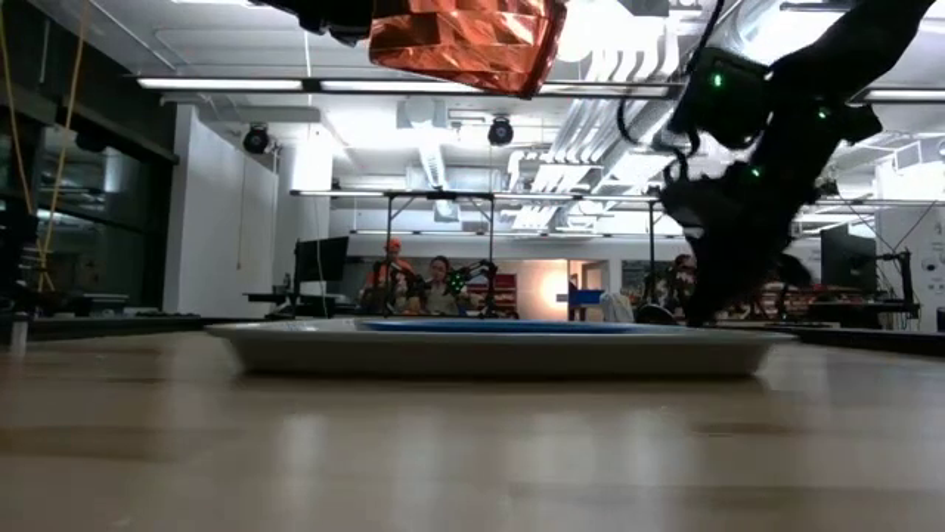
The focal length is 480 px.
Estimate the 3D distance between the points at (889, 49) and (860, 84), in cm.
3.1
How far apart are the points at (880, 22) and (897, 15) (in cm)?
1.6
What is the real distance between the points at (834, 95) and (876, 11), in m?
0.065
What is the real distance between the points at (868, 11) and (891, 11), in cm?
1.8
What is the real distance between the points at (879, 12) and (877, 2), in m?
0.011
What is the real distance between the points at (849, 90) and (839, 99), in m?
0.017
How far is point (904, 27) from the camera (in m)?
0.378
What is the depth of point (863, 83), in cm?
38.5
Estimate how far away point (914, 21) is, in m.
0.384
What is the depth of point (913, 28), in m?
0.377
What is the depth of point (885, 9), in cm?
38.3
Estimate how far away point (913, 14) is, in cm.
38.9
